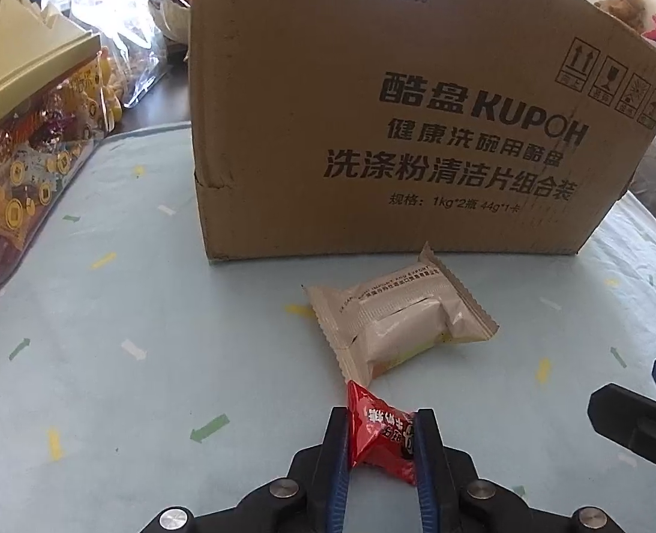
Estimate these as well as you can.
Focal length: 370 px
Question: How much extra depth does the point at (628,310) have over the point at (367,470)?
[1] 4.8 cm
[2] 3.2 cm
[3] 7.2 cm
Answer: 3

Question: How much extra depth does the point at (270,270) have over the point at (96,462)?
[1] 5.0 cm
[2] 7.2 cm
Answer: 2

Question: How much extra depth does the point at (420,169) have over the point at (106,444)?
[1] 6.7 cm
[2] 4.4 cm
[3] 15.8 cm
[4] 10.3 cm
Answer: 2

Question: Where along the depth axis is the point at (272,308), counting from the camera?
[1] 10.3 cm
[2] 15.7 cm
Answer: 2

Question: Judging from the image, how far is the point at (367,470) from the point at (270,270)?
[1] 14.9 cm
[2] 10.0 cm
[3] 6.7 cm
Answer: 2

